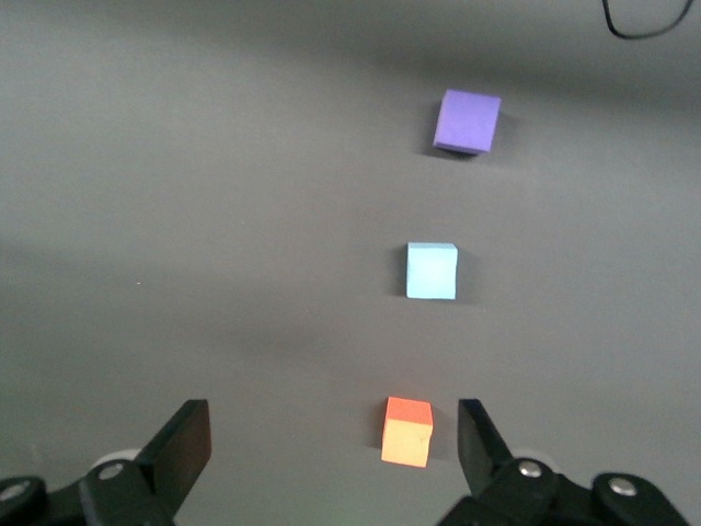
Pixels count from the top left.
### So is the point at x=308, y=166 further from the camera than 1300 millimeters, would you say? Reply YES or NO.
NO

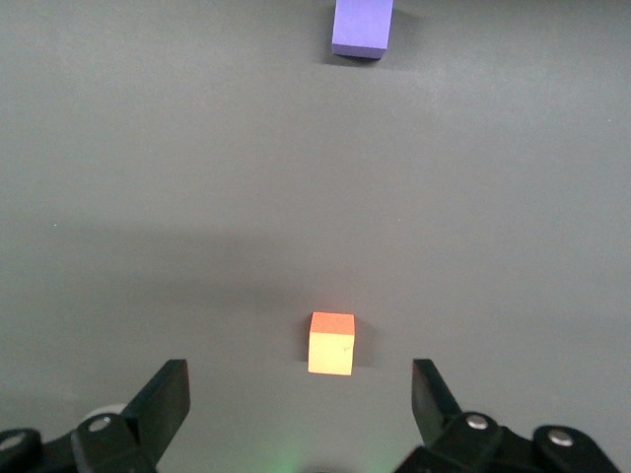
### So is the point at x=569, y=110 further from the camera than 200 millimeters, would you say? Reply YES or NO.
YES

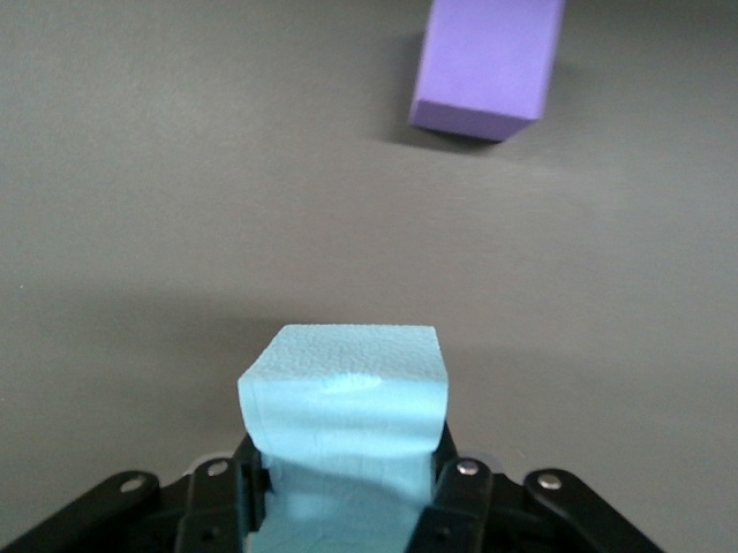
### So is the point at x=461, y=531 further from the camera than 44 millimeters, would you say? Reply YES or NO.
YES

